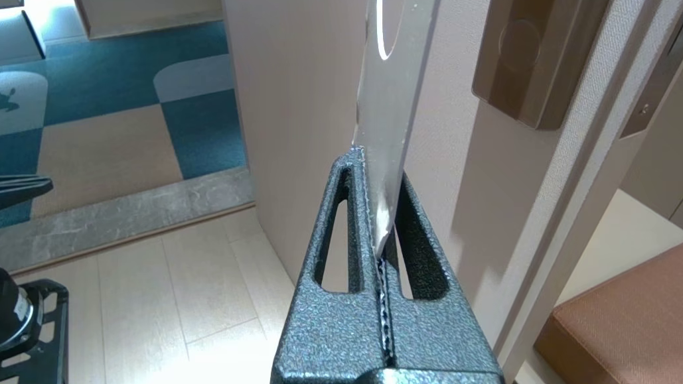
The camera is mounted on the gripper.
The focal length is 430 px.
Comparing how far the spot at (495,192) and the spot at (673,272) are from the camera, the farther is the spot at (673,272).
A straight line from the spot at (284,195) to the spot at (602,227) would be 26.3 in long.
Compared with the spot at (602,227), the spot at (159,108) is farther from the lens by 49.0 in.
